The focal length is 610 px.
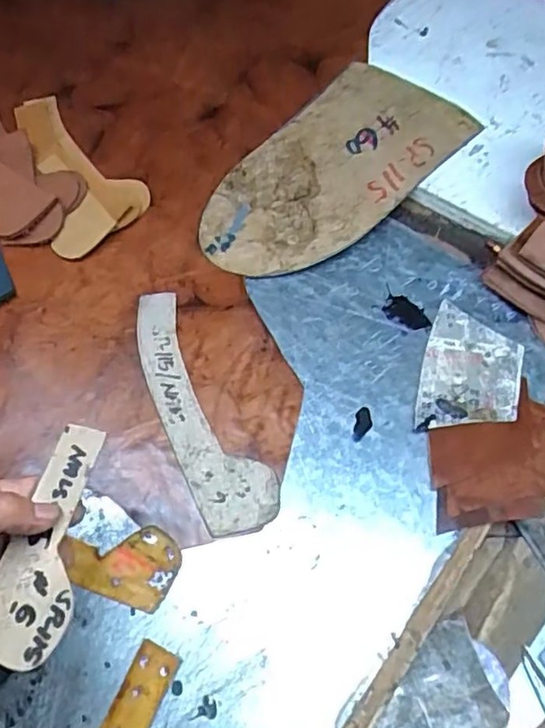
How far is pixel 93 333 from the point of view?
49.7 centimetres

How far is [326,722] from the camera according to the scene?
36.3 centimetres

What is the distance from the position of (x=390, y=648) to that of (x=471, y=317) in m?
0.264

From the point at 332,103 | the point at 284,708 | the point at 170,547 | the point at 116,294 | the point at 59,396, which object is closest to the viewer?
the point at 284,708

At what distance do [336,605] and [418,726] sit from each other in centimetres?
8.4

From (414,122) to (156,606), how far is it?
1.567ft

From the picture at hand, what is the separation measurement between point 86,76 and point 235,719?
654 millimetres

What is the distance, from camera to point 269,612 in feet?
1.295

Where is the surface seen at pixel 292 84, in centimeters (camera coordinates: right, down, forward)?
(2.0, -29.0, 62.5)

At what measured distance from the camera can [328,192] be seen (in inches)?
21.86

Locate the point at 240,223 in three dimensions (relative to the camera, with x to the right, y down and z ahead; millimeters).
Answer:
(-29, -128, 550)

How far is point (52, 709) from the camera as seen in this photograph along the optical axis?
36.6cm

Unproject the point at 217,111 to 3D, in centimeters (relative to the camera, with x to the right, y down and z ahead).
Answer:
(-5.7, -26.2, 62.3)

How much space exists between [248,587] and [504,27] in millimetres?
626

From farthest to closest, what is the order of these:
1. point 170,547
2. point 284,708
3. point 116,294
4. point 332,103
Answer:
1. point 332,103
2. point 116,294
3. point 170,547
4. point 284,708

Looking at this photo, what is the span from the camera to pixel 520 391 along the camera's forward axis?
465mm

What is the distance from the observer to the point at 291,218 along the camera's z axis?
21.48 inches

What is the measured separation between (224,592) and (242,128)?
1.432 feet

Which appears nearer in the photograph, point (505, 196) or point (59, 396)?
point (59, 396)

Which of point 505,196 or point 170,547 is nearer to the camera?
point 170,547

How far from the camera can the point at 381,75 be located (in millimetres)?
629

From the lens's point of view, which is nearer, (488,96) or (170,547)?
(170,547)

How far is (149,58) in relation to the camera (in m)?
0.661
